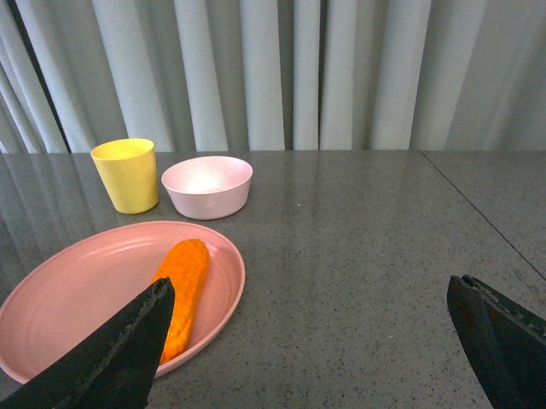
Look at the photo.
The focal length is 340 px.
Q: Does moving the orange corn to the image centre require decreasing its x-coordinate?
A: no
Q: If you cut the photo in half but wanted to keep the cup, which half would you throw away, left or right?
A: right
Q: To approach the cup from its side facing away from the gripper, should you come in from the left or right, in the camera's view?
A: left
